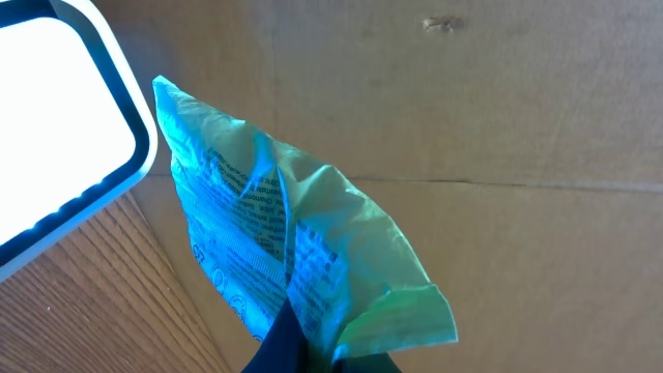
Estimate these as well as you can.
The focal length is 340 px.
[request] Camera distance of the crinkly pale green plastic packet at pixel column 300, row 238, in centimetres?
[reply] 7.4 centimetres
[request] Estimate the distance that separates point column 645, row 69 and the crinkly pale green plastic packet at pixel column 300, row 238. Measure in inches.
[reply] 8.5 inches
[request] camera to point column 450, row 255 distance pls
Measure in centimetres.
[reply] 27.1 centimetres
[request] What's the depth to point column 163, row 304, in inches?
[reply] 11.6 inches
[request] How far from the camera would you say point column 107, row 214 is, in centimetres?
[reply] 23.5 centimetres
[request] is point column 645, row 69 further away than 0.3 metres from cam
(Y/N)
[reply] N
